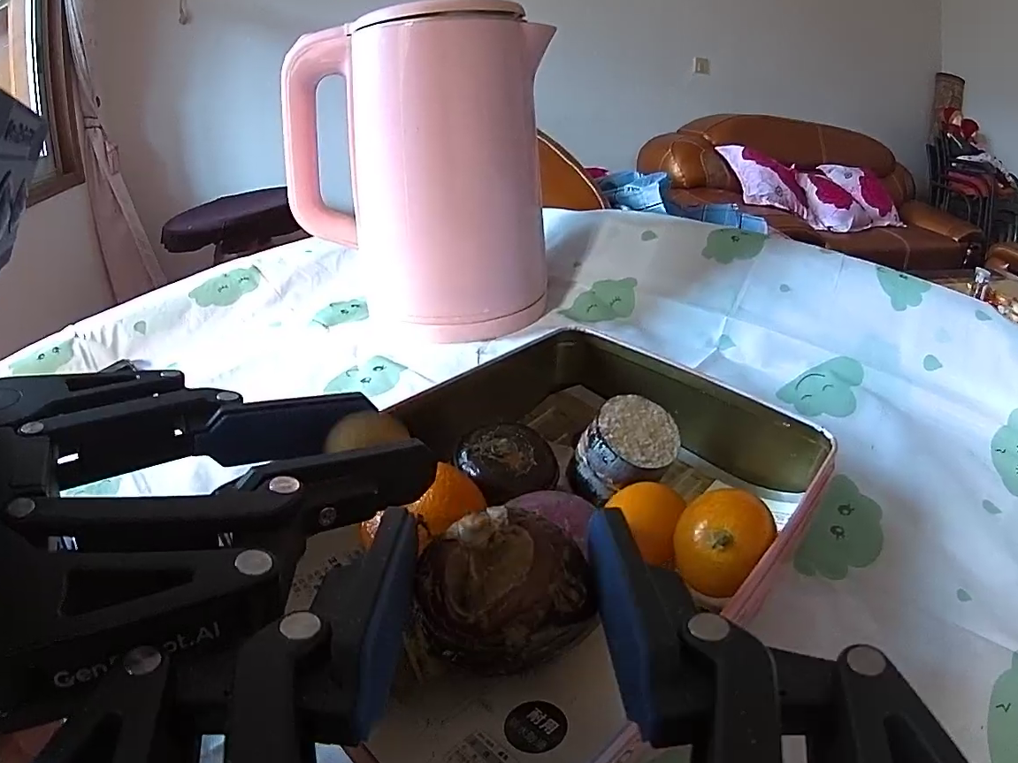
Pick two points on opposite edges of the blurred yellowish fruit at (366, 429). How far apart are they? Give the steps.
True size ≈ 2.3 cm
Opposite edges: (327, 435), (403, 425)
Apparent size = √((403 − 327)² + (435 − 425)²) = 77 px
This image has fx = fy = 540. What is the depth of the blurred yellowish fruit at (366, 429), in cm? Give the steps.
Depth = focal length × true size ÷ apparent size = 540 × 2.3 ÷ 77 = 16.1 cm
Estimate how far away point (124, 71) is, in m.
1.68
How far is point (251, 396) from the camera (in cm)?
31.5
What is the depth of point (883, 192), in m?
2.35
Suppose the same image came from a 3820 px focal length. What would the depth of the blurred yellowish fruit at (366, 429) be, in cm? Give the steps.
Depth = focal length × true size ÷ apparent size = 3820 × 2.3 ÷ 77 = 114.1 cm
